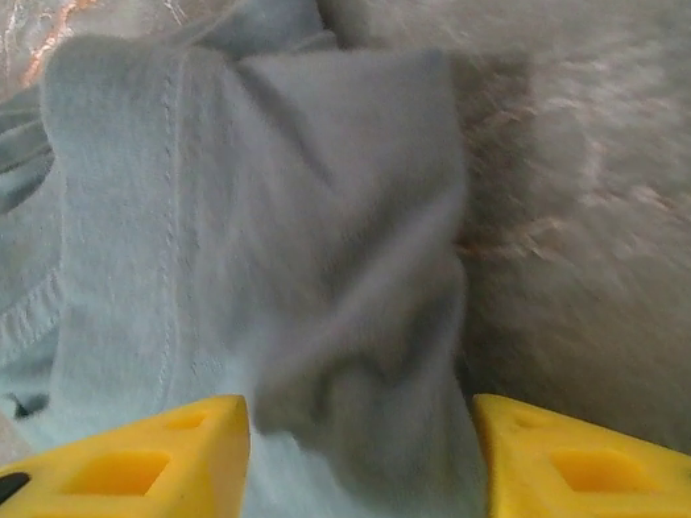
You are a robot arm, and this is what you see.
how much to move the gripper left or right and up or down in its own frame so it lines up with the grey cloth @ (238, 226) 21 mm left; 32 mm up
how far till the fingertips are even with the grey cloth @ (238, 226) 13 mm
